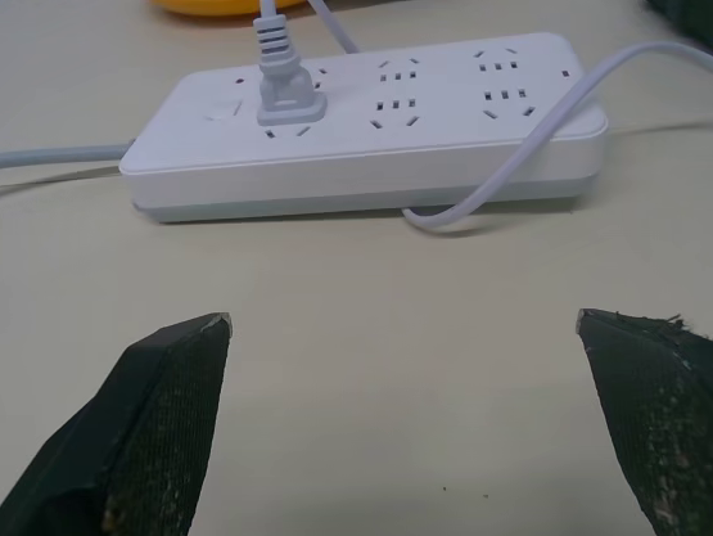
Prompt: From where the camera stands, is pixel (626, 360) or pixel (475, 154) closer?
A) pixel (626, 360)
B) pixel (475, 154)
Response: A

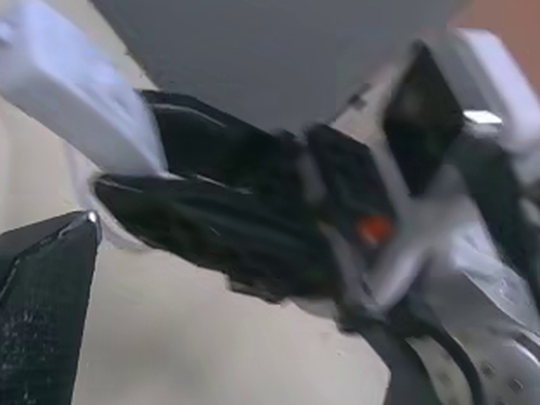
Prompt: From where the camera stands, is pixel (528, 404) or pixel (336, 303) closer?
A) pixel (336, 303)
B) pixel (528, 404)
Response: A

